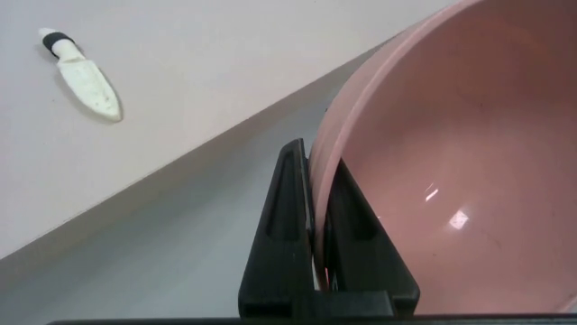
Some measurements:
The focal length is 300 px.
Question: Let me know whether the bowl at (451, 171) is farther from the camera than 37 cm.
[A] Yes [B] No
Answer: B

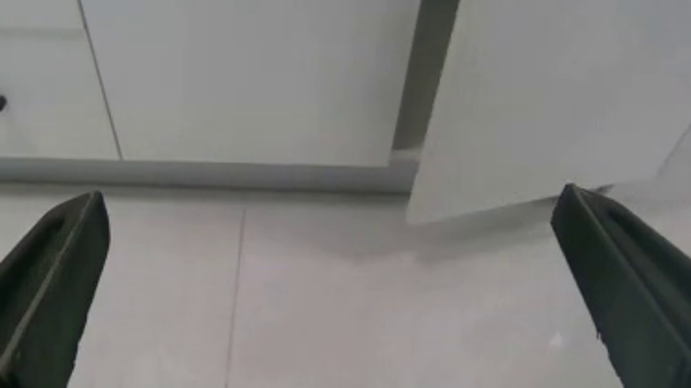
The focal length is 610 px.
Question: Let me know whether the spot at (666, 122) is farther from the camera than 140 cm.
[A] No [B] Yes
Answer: A

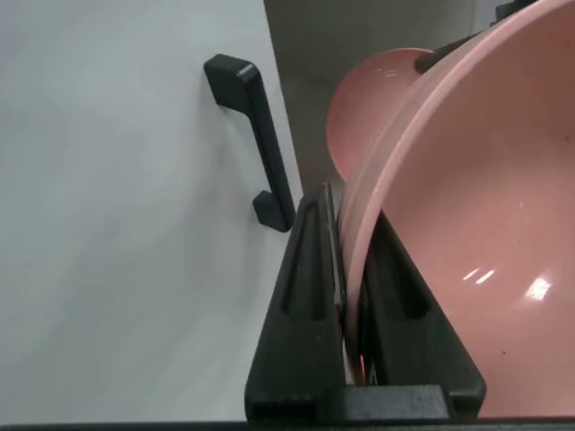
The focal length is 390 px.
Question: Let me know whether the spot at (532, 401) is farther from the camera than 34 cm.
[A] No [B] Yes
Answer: A

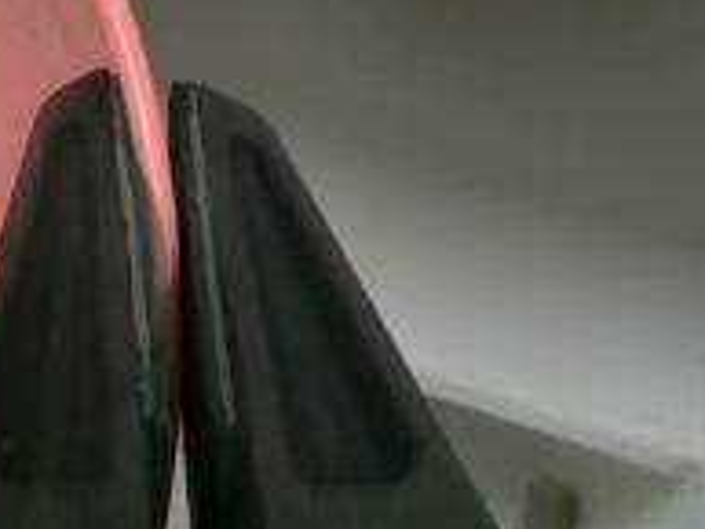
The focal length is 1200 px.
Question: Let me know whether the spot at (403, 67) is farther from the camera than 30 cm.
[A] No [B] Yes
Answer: B

